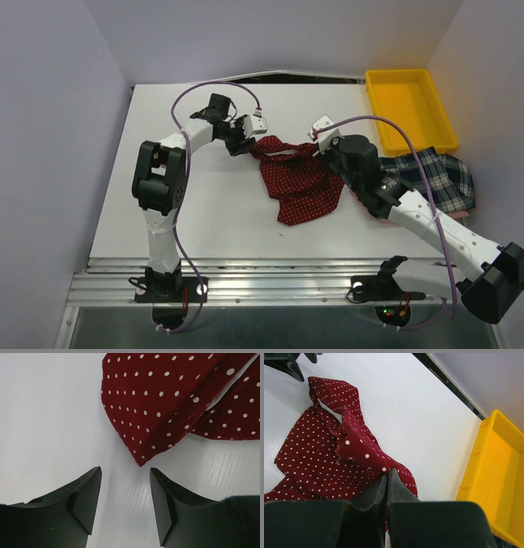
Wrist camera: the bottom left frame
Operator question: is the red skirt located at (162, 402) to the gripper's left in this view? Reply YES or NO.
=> NO
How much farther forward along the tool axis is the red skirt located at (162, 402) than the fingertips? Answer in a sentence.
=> To be level with the red skirt located at (162, 402), the gripper must still advance 0.016 m.
